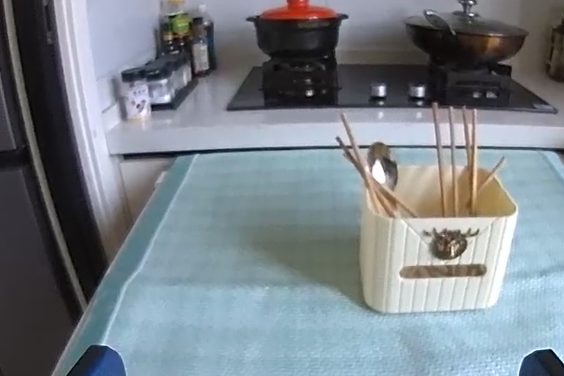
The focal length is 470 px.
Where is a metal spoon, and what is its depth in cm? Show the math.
Location: (384, 168)
Endpoints: (376, 142), (389, 189)
Apparent size = √((389 - 376)² + (189 - 142)²) = 49 px
Real size ≈ 5.5 cm
Depth = focal length × real size / apparent size = 470 × 5.5 / 49 = 52.8 cm
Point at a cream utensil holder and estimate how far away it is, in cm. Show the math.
Location: (430, 261)
Endpoints: (360, 236), (510, 246)
Apparent size = √((510 - 360)² + (246 - 236)²) = 150 px
Real size ≈ 15.4 cm
Depth = focal length × real size / apparent size = 470 × 15.4 / 150 = 48.3 cm
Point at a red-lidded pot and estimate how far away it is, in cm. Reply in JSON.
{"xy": [299, 30], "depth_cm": 97.0}
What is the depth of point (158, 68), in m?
0.925
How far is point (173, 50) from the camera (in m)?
1.140
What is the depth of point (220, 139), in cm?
86.7
